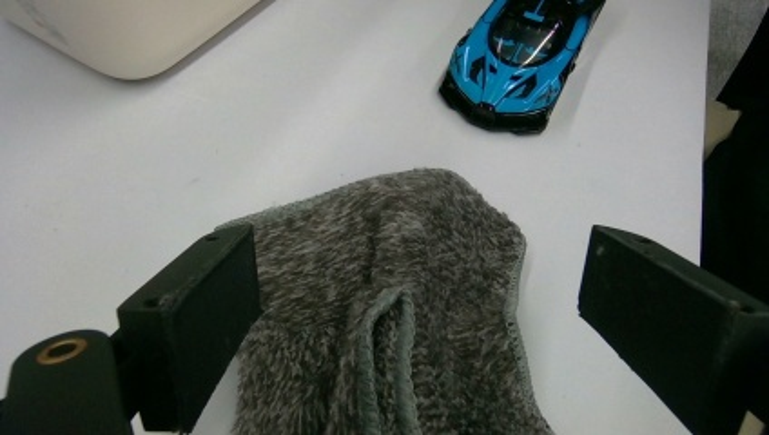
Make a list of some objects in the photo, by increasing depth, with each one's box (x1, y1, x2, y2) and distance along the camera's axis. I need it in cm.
- gray microfiber cloth: [230, 170, 551, 435]; 10.9 cm
- beige plastic container: [0, 0, 259, 80]; 21.8 cm
- blue toy car: [439, 0, 604, 134]; 22.5 cm

